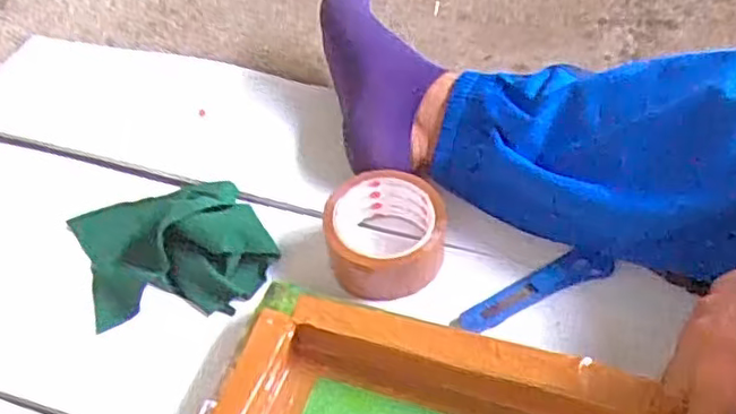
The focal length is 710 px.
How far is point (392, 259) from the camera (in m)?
0.551
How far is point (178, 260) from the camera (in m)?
0.574
